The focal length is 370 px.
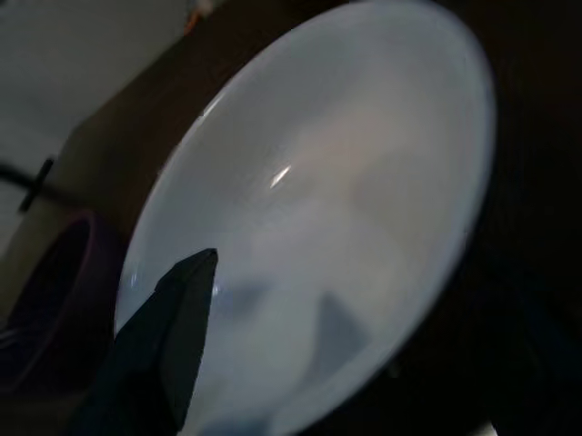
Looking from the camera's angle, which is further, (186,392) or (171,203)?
(171,203)

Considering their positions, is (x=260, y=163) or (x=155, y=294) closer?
(x=155, y=294)

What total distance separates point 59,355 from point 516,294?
0.246 meters

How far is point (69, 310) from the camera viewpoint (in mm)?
225

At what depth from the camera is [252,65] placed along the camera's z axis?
186 millimetres

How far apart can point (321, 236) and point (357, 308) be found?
0.134ft

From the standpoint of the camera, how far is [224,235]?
0.197m

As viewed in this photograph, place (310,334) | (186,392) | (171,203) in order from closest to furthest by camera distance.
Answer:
(186,392) < (310,334) < (171,203)

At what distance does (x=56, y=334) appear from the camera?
220 millimetres

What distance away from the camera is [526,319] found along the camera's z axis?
0.073m

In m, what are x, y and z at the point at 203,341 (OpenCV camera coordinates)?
(-0.023, 0.033, 0.096)

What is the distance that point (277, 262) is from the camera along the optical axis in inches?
6.92

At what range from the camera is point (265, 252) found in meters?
0.184

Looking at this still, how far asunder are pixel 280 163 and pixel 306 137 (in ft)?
0.066

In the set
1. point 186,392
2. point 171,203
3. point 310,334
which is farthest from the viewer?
point 171,203

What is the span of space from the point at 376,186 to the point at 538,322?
0.089 meters

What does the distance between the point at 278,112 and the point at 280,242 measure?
69mm

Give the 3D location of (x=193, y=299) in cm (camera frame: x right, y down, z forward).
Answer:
(-2.4, 2.0, 8.9)

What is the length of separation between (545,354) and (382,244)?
0.076 m

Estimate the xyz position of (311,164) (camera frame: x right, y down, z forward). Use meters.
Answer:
(0.010, -0.025, 0.187)

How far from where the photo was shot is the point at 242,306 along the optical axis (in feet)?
0.560

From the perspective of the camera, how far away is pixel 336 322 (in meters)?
0.138
